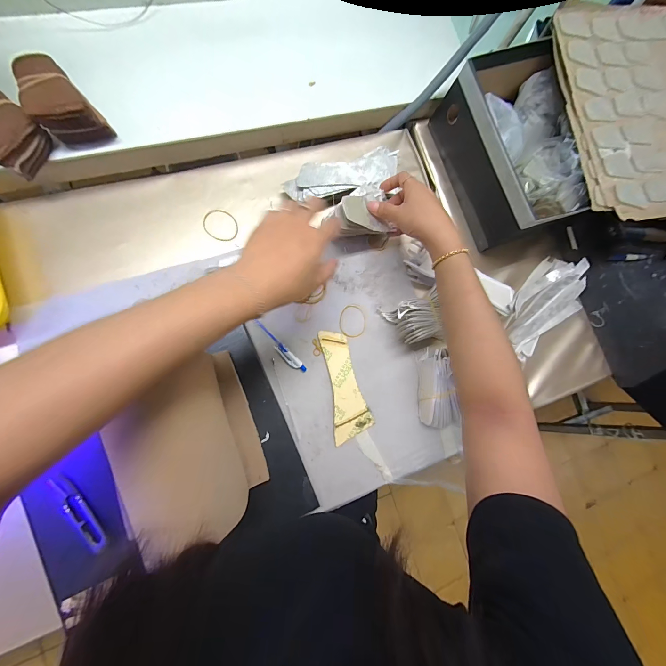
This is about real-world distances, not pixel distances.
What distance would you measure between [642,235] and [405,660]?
0.696m

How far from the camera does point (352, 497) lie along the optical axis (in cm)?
42.3

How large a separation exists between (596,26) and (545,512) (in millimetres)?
650

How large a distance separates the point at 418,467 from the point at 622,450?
4.735ft

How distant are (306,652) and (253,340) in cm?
31.5

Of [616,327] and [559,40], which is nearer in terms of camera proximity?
[559,40]

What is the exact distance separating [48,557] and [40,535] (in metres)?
0.026

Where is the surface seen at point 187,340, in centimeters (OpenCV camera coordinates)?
(-10.2, 0.5, 21.1)

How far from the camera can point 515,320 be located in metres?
0.491

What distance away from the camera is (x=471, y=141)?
0.462m

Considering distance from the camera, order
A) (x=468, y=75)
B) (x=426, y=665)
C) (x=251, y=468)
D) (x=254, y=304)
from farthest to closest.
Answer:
(x=468, y=75), (x=251, y=468), (x=254, y=304), (x=426, y=665)

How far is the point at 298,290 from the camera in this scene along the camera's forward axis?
0.277 m

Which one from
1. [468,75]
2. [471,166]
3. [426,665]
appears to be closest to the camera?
[426,665]

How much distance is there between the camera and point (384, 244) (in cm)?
48.5

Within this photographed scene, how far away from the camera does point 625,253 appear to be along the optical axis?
1.710 ft

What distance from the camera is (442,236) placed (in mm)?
352

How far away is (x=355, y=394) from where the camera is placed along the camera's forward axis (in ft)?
1.435

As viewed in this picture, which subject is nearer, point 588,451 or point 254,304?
point 254,304

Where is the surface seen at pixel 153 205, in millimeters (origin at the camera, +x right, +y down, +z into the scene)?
(-259, -184, 434)

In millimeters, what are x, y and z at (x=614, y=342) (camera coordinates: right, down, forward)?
(485, 17, 518)

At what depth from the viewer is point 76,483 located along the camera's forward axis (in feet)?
1.163

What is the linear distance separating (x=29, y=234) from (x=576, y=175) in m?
0.744

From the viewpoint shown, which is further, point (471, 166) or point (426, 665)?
point (471, 166)
